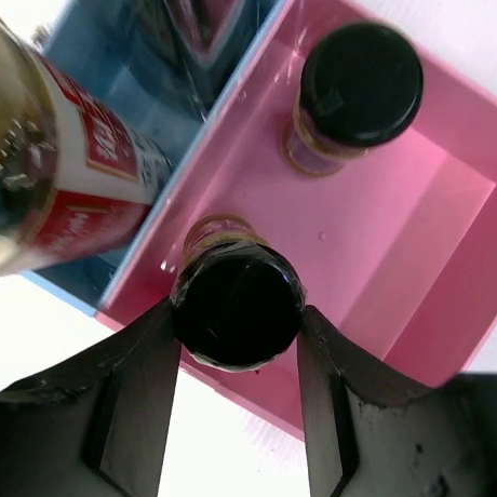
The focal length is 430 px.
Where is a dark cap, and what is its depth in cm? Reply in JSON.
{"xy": [362, 80], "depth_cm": 13.6}
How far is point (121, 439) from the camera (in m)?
0.08
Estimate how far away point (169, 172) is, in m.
0.21
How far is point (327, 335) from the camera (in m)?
0.11
